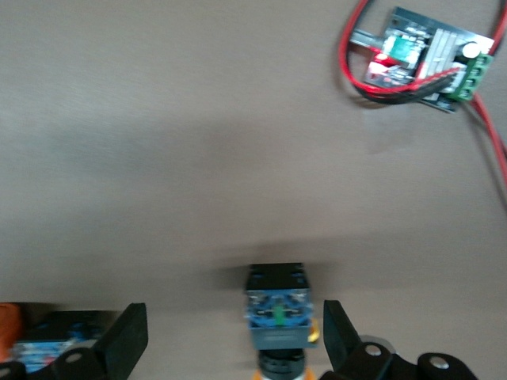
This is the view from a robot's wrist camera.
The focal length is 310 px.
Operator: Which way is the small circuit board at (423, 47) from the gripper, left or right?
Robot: Right, that's it.
